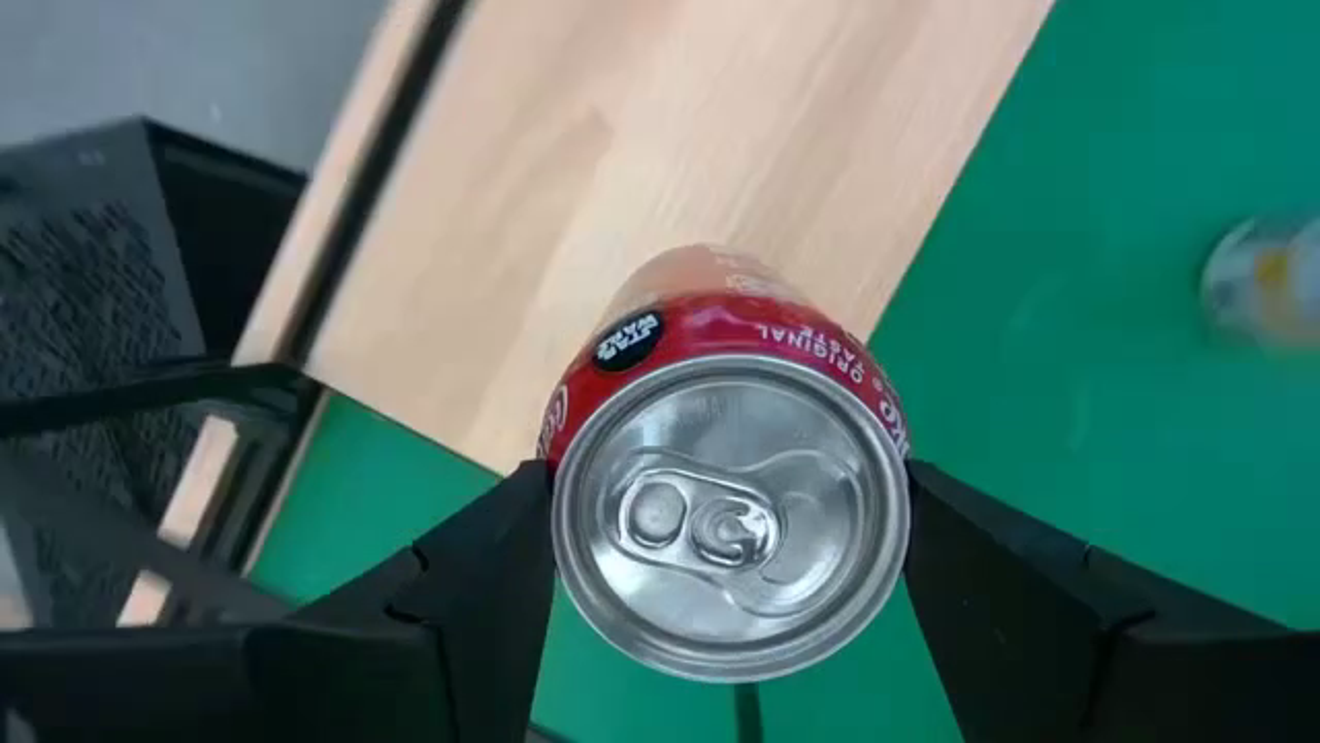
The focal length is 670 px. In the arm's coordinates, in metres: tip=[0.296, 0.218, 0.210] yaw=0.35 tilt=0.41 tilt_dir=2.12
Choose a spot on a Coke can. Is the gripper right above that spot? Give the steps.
Coke can: pixel (722, 444)
Spot straight below the gripper: (727, 494)
Gap right in the image ~ 0.000 m
Gap up in the image ~ 0.009 m
Image right, in the arm's axes = (cos(yaw), sin(yaw)) = (cos(0.35), sin(0.35)) = (0.939, 0.343)
Image up, in the arm's axes = (-sin(yaw), cos(yaw)) = (-0.343, 0.939)
Move = gap right * image right + gap up * image up = 0.000 * (0.939, 0.343) + 0.009 * (-0.343, 0.939) = (-0.003, 0.008) m
New position = tip + move = (0.296, 0.218) + (-0.003, 0.008) = (0.293, 0.226) m
Distance to move = sqrt((-0.003)**2 + 0.008**2) = 0.009 m
Lined up (within 0.02 m)? 0.009 < 0.02, so yes
